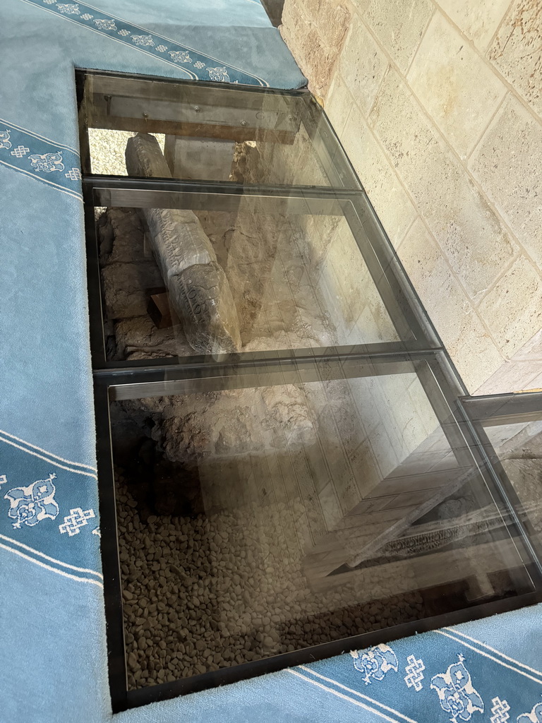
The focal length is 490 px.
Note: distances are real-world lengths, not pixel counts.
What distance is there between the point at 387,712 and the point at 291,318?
0.93 meters

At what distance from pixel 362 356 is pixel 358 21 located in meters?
1.16

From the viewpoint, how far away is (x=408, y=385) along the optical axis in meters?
1.34

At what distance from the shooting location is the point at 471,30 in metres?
1.16

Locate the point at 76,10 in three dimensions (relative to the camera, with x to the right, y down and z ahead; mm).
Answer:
(-775, -1397, 1972)

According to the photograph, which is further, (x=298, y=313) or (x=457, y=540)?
(x=298, y=313)

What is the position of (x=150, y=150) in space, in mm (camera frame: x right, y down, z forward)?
(-398, -700, 1637)

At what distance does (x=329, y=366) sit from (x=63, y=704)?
899 millimetres

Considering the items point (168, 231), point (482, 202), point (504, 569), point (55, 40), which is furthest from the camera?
point (55, 40)

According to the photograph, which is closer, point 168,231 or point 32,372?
point 32,372

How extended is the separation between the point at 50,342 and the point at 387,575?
0.85 metres

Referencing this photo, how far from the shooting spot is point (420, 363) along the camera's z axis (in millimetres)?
1341

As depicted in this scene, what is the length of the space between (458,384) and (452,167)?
0.56 m

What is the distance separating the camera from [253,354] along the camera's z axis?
1.23 metres

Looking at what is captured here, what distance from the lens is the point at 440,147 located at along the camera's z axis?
131 centimetres

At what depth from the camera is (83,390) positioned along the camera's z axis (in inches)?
39.8

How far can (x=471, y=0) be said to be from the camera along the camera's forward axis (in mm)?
1145

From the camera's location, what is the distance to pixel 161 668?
2.52ft

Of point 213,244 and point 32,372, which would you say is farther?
point 213,244

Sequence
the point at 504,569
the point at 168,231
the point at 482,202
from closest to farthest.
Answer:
the point at 504,569 → the point at 482,202 → the point at 168,231

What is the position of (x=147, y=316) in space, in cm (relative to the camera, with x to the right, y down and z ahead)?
(-31, -11, 124)

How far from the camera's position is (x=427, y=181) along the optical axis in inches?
53.7

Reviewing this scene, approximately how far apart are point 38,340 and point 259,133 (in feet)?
4.02
